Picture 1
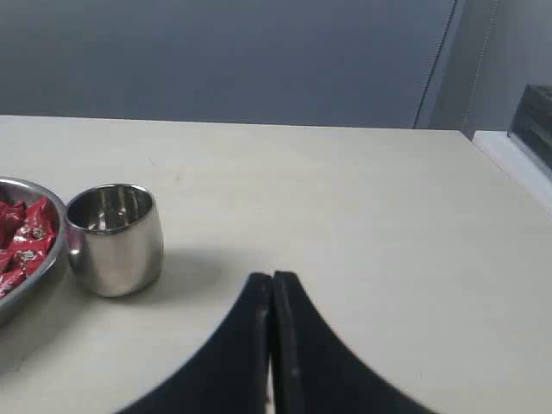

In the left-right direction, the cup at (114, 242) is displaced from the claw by 11.7 cm to the left.
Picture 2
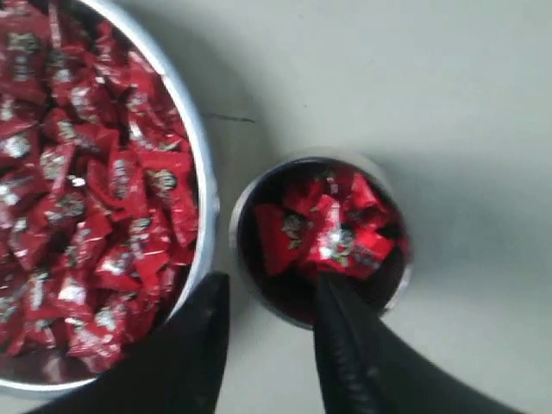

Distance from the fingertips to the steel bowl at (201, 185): 9.6 cm.
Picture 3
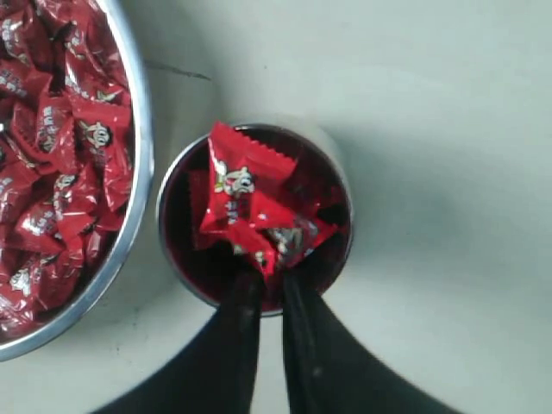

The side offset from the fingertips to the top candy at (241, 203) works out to 0.9 cm to the left.
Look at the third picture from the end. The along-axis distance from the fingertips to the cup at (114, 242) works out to 18.4 cm.
